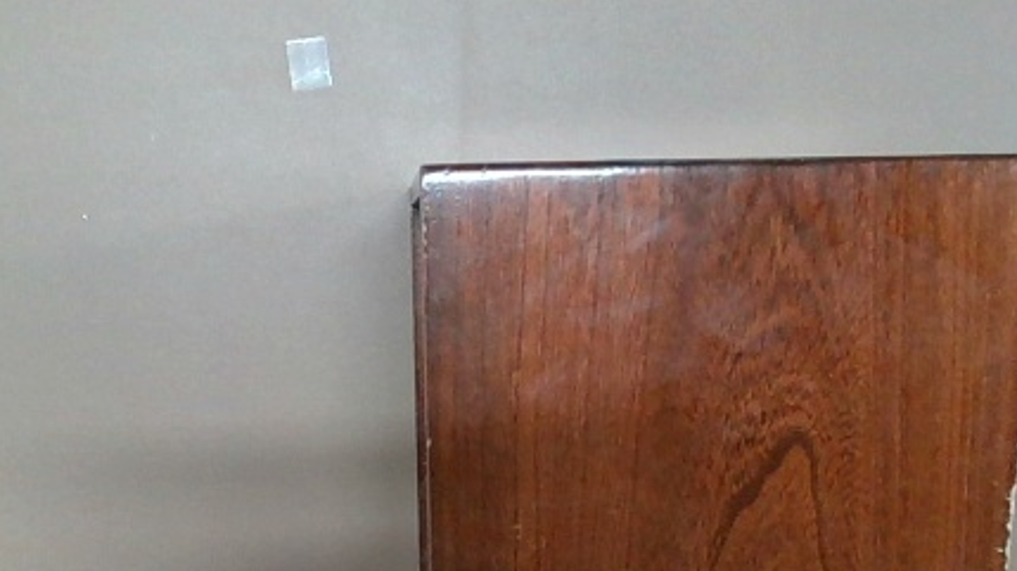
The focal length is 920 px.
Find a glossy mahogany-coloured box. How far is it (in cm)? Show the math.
Location: (721, 392)
Edge pixels: (423, 542), (1008, 530)
Span in pixels = sqrt((1008 - 423)^2 + (542 - 530)^2) = 585 px
Real span: about 25.7 cm
Depth = focal length * real span / span in pixels = 920 * 25.7 / 585 = 40.4 cm
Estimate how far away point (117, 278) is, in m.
0.574
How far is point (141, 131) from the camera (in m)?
0.559
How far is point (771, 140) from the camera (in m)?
0.571
